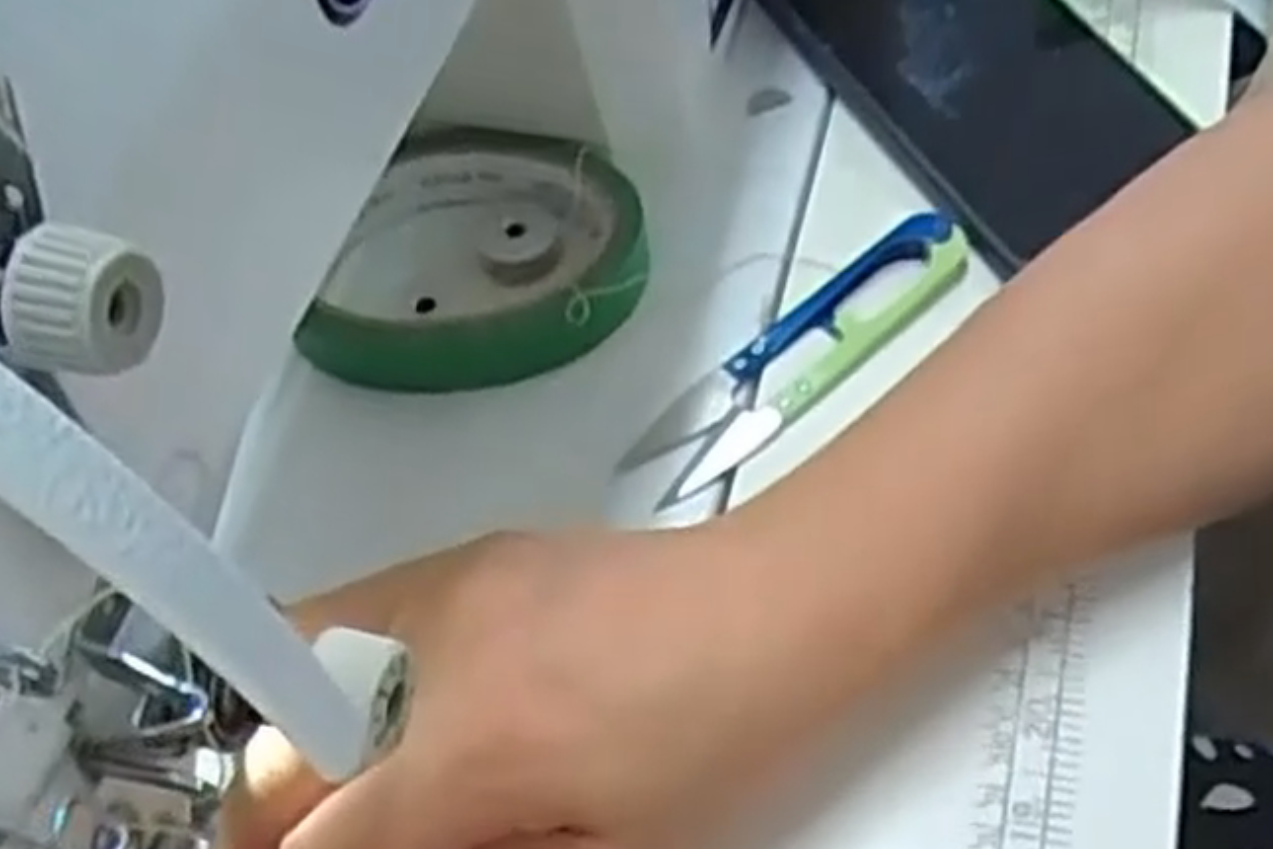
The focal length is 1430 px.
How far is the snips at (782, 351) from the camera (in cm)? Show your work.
Opposite edges: (652, 512), (955, 222)
True size ≈ 11.6 cm
Apparent size = √((955 − 652)² + (512 − 222)²) = 419 px
Depth = focal length × true size / apparent size = 1430 × 11.6 / 419 = 39.6 cm
